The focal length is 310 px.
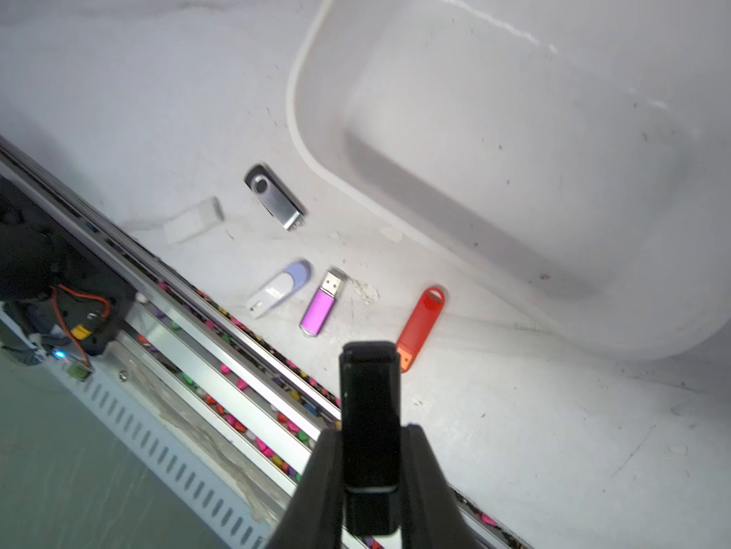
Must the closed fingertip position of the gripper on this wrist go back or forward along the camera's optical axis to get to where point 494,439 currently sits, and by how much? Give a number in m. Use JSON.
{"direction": "forward", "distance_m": 0.124}

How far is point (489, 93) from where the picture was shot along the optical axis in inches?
8.31

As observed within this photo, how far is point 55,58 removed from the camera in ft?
0.987

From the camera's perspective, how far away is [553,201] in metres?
0.205

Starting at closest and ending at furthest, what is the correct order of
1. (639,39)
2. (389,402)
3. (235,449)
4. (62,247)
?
(389,402), (639,39), (235,449), (62,247)

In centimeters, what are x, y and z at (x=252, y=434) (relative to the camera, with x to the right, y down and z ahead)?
(-9.7, 12.8, 26.8)

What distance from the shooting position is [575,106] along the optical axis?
0.655 ft

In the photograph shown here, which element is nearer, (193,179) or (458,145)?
(458,145)

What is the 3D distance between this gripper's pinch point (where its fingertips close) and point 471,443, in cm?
16.2

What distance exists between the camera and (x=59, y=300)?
0.948 feet

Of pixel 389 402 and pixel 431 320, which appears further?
pixel 431 320

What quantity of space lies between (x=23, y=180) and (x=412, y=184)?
389mm

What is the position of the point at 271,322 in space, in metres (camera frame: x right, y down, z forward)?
(-0.078, 0.037, 0.256)

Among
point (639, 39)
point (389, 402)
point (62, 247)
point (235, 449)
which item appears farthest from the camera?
point (62, 247)

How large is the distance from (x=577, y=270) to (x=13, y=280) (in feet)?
1.438

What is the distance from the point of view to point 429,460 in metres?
0.078

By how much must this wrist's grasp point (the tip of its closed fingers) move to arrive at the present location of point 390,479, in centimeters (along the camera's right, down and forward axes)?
(0.5, 0.2, -1.3)

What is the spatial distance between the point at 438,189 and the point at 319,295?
0.380 feet

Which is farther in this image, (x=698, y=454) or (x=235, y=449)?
(x=235, y=449)

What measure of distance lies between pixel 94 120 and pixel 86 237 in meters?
0.104

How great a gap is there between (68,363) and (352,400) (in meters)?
0.344

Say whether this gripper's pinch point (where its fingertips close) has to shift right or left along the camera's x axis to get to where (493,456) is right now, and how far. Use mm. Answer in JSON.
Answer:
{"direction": "right", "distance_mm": 90}

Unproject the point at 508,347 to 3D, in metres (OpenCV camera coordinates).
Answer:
(0.101, 0.048, 0.216)

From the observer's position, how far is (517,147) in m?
0.208

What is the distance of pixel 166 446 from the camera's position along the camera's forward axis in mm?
277

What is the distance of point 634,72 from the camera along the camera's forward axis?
192mm

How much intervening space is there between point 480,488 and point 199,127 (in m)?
0.350
